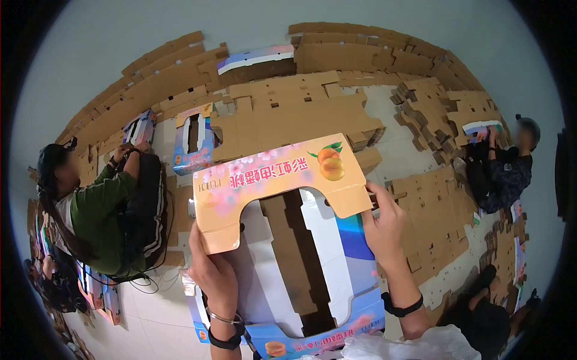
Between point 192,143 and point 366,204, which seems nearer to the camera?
point 366,204

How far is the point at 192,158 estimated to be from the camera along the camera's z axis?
83.9 centimetres

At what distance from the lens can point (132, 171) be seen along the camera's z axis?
599 mm

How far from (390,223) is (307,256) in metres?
0.181

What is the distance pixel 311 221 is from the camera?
26.6 cm

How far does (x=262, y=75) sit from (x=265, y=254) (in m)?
1.266

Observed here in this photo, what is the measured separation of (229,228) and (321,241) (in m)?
0.136

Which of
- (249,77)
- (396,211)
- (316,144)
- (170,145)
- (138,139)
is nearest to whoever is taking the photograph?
(396,211)

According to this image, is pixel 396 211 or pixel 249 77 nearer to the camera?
pixel 396 211

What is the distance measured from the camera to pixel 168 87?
982 millimetres

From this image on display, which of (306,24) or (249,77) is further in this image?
(249,77)

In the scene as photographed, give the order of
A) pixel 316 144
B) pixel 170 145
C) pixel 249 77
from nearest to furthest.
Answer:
pixel 316 144
pixel 170 145
pixel 249 77

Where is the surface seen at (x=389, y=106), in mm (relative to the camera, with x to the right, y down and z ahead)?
(717, -503, 1120)

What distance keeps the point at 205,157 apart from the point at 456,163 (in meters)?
1.666

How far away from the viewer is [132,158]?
601 mm

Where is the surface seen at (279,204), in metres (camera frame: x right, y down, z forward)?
(-0.020, 0.054, 0.351)

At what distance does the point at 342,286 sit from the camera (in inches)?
9.99

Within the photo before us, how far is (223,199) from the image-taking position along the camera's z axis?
24.4cm

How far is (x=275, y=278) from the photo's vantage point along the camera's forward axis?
9.83 inches

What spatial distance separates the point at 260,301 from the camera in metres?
0.245

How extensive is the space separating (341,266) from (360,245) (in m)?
0.047

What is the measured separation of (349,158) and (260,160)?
0.431 ft

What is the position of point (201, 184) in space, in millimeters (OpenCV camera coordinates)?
(-132, 12, 253)
